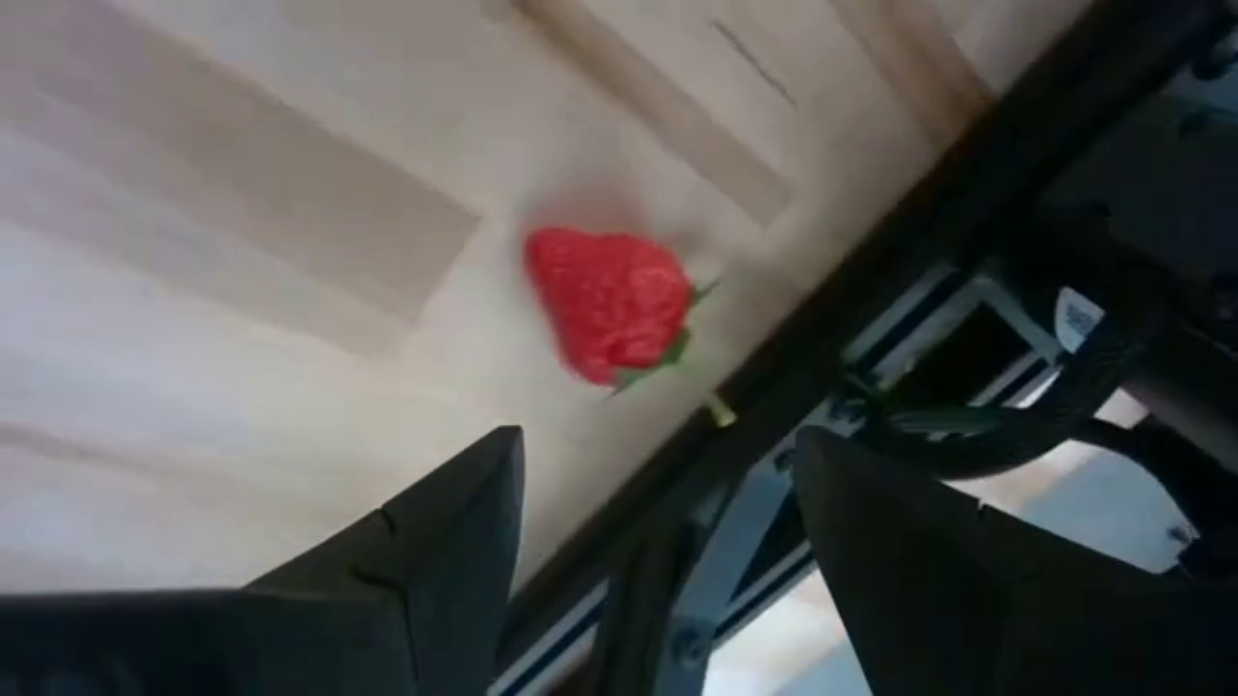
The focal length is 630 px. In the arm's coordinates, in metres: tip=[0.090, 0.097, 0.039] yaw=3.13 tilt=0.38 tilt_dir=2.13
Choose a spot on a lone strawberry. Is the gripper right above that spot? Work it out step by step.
Lone strawberry: pixel (610, 304)
Spot straight below the gripper: (644, 372)
Gap right in the picture ≈ -0.006 m
Gap up in the picture ≈ 0.013 m
Picture right, in the arm's axes = (cos(yaw), sin(yaw)) = (cos(3.13), sin(3.13)) = (-1.000, 0.012)
Picture up, in the arm's axes = (-sin(yaw), cos(yaw)) = (-0.012, -1.000)
Move = gap right * picture right + gap up * picture up = -0.006 * (-1.000, 0.012) + 0.013 * (-0.012, -1.000) = (0.006, -0.013) m
New position = tip + move = (0.090, 0.097) + (0.006, -0.013) = (0.096, 0.084) m
Length of the move = sqrt(0.006^2 + (-0.013)^2) = 0.014 m
Lined up (within 0.02 m)? 0.014 < 0.02, so yes
